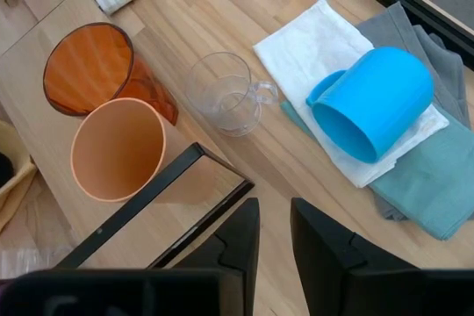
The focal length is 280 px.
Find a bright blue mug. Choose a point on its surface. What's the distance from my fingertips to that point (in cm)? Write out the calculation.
Where the fingertips would meet: at (279, 208), depth ≈ 10.9 cm
Bright blue mug: at (372, 101), depth ≈ 24.7 cm
Forward = object depth - fingertip depth = 24.7 - 10.9 = 13.8 cm
Right of the fingertips ≈ 9.5 cm
Down from the fingertips ≈ -7.0 cm
Distance = sqrt(forward^2 + right^2 + down^2) = sqrt(13.8^2 + 9.5^2 + (-7.0)^2) = 18.2 cm
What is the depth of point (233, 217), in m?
0.09
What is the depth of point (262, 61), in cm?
38.1
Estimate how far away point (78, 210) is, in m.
0.34
